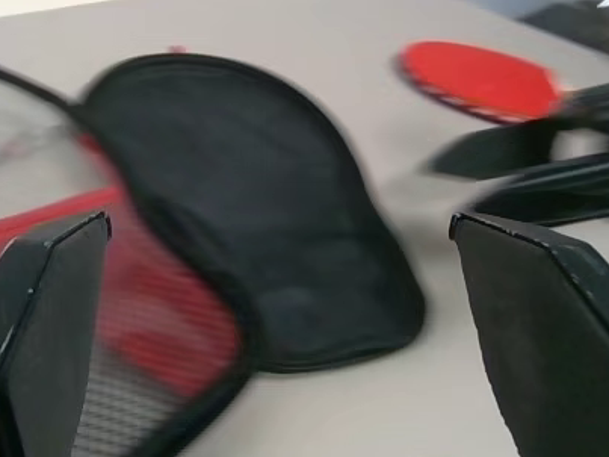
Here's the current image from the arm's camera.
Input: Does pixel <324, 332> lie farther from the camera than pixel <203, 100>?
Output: No
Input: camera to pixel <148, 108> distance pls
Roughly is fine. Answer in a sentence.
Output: Pixel <148, 108> appears at a camera distance of 0.38 m.
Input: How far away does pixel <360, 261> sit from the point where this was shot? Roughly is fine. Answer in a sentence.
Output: Looking through the camera, pixel <360, 261> is about 0.32 m away.
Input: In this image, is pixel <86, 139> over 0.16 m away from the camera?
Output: Yes
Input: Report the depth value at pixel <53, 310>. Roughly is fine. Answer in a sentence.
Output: Pixel <53, 310> lies at roughly 0.07 m from the camera.
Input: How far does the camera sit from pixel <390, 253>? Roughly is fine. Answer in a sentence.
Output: Looking through the camera, pixel <390, 253> is about 0.33 m away.
